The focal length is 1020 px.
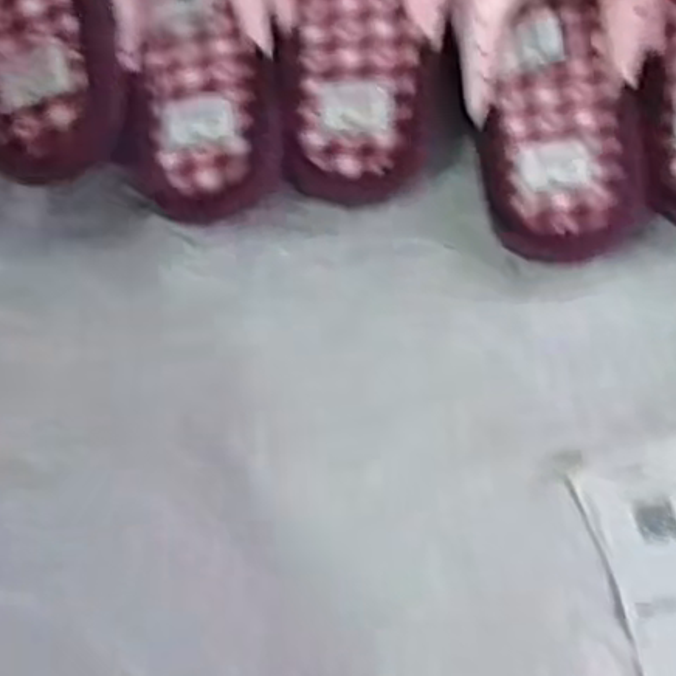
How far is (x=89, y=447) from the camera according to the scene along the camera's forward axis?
0.431 metres

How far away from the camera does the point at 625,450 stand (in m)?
0.446

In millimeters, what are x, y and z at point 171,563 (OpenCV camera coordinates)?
(-67, 90, 409)

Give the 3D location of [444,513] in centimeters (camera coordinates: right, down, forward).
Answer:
(4.4, 7.3, 42.8)

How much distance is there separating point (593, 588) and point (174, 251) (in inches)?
9.52

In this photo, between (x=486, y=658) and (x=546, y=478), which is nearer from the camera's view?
(x=486, y=658)

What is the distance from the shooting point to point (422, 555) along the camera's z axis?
1.373 ft

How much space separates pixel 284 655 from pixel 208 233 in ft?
0.675

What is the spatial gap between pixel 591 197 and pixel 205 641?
0.267 meters

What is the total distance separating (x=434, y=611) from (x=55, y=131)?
0.259m

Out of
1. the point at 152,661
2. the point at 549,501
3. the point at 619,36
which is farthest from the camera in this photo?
the point at 619,36

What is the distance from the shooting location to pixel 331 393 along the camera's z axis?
45.5cm

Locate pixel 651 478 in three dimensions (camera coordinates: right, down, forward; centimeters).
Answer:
(13.2, 5.9, 43.7)

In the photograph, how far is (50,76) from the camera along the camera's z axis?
0.448 m

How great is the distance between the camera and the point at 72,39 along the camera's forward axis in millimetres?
448

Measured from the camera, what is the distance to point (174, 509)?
421mm

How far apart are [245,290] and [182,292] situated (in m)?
0.030

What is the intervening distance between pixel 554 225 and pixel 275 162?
0.451ft

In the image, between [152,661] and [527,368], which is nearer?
[152,661]

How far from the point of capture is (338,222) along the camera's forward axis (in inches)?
19.88

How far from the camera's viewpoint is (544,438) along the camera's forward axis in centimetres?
44.9

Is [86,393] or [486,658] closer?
[486,658]

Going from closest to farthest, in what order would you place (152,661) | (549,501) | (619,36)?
1. (152,661)
2. (549,501)
3. (619,36)
